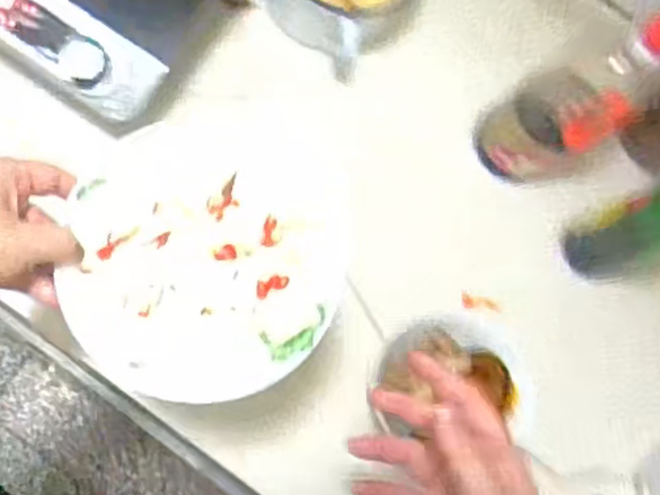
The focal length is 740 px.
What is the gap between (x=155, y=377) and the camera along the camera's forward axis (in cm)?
43.2

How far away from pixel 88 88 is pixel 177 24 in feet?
0.334

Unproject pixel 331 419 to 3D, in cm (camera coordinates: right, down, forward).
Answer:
(-0.3, 17.2, 75.0)

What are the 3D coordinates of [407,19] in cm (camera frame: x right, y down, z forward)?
(7.0, -23.4, 82.5)

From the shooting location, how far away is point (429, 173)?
828 mm

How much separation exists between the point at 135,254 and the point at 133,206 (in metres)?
0.029

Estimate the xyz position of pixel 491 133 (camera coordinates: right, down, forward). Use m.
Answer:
(0.149, -0.111, 0.802)

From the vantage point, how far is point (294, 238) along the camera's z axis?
1.499ft

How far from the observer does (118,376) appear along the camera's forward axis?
427mm

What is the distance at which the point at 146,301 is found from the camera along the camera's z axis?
0.442m

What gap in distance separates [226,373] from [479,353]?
345 mm

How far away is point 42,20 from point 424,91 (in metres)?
0.394

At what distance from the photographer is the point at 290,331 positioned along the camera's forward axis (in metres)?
0.443

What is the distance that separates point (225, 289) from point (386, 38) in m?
0.469

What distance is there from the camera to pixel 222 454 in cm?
78.6

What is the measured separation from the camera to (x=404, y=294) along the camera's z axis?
0.827 m

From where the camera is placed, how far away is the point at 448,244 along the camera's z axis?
0.835 meters
